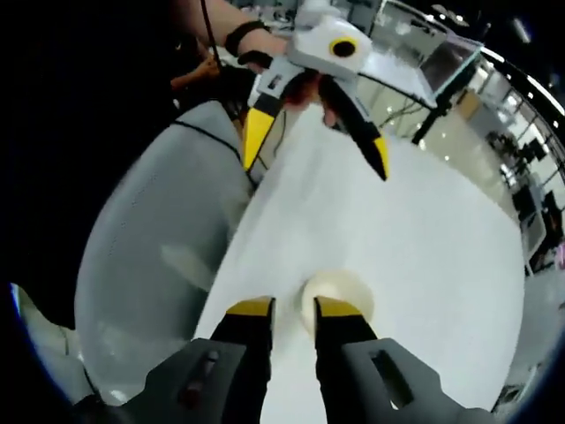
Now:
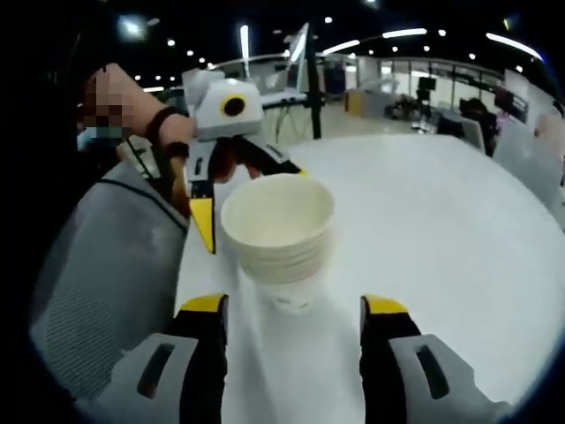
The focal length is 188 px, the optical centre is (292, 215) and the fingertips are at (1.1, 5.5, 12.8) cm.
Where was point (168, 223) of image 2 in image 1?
[240, 176]
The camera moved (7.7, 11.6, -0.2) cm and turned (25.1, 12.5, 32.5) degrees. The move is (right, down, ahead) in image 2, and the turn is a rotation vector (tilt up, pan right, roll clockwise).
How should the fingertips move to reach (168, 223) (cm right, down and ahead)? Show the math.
Match in image 1: (240, 176)
Lens distortion: large, but it has little effect on this depth
With the camera's turn undone = (240, 176) rotated by (-25.1, -12.5, -32.5) degrees = (200, 308)
Disparity in y = 308 - 223 = 85 px
Pixels from centre = 308 - 215 = 93 px
Depth = (focal length * move down - pixels from centre * move ahead) / disparity = (188 * 11.6 - 93 * (-0.2)) / 85 = (2180.8 - (-18.6)) / 85 = 2199.4 / 85 = 25.9 cm
Right of the camera ~ -20.3 cm
Down from the camera ~ 1.2 cm
Offset = (right, down, depth) - fingertips = (-20.3, 1.2, 25.9) - (1.1, 5.5, 12.8) = (-21.4, -4.3, 13.1) cm
Is that point where the fingertips would close? no
